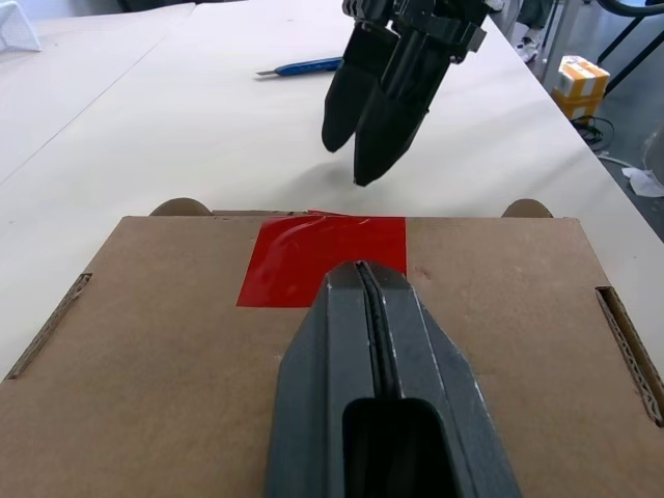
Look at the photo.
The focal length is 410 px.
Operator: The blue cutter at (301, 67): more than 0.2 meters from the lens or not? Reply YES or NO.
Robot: YES
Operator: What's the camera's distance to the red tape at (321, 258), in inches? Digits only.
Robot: 4.5
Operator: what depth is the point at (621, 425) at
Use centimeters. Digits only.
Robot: 8.1
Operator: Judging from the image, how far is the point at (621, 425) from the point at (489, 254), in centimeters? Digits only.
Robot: 5.1
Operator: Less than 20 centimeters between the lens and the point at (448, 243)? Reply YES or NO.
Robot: YES
